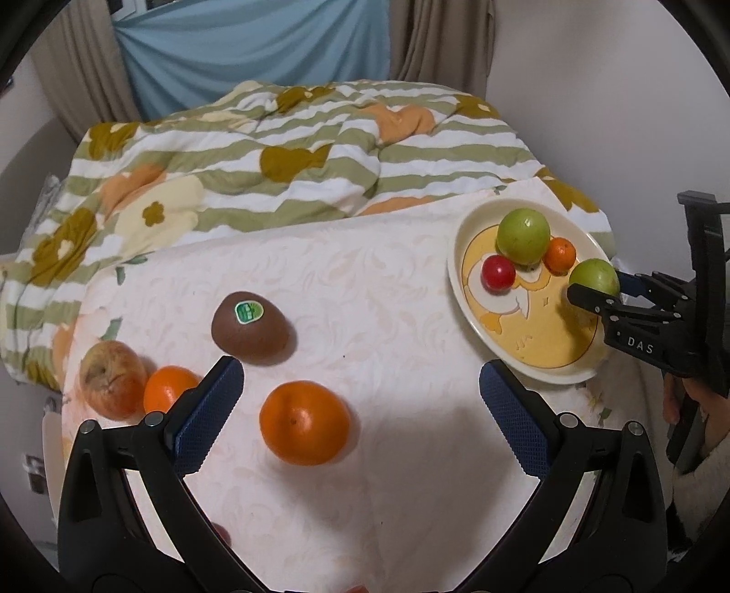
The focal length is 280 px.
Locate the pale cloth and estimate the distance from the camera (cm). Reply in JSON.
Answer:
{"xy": [387, 292], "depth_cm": 24.3}

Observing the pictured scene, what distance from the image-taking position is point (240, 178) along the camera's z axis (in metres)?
0.58

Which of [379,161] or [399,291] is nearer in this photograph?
[399,291]

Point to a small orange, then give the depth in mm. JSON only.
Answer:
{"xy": [169, 387], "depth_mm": 154}

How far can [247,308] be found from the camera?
0.19 meters

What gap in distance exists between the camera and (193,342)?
217 millimetres

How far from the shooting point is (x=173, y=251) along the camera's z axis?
281 mm

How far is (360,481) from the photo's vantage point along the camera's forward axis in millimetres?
161

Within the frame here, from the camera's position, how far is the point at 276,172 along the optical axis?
588 millimetres

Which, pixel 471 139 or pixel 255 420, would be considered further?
pixel 471 139

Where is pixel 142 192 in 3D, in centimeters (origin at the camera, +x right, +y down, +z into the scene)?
(-60.1, -23.8, 56.5)

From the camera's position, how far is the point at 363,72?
3.691 ft

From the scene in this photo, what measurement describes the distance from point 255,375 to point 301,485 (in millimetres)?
94

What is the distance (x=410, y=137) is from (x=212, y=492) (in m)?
0.84

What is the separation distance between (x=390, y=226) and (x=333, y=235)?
2.30 inches

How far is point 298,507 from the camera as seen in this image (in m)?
0.15

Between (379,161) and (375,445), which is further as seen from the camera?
(379,161)

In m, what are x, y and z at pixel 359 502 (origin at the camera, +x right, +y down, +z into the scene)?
(-0.002, 0.158, 0.152)

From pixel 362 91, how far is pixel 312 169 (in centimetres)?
58.0
